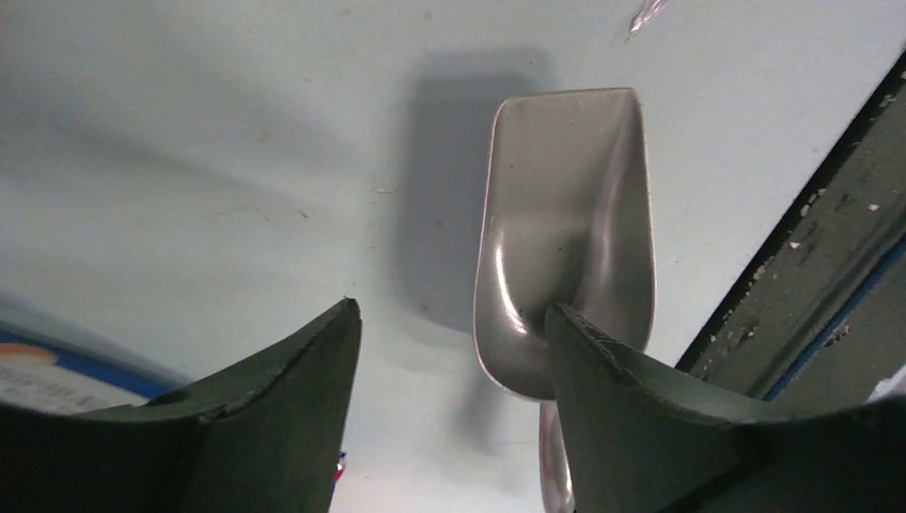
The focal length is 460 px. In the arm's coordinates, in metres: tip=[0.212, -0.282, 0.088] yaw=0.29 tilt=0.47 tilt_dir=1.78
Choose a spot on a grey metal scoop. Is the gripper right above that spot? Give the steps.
Grey metal scoop: at (564, 253)
Where the gripper would land: (444, 230)
Offset right in the picture ≈ 0.059 m
Offset up in the picture ≈ -0.013 m
Picture right, in the arm's axes = (cos(yaw), sin(yaw)) = (cos(0.29), sin(0.29)) = (0.958, 0.286)
Picture up, in the arm's axes = (-sin(yaw), cos(yaw)) = (-0.286, 0.958)
Move = offset right × picture right + offset up × picture up = 0.059 × (0.958, 0.286) + (-0.013) × (-0.286, 0.958) = (0.060, 0.004) m
New position = tip + move = (0.212, -0.282) + (0.060, 0.004) = (0.272, -0.278) m
Length of the move = √(0.060² + 0.004²) = 0.060 m
Lined up (within 0.02 m)? 0.060 ≥ 0.02, so no
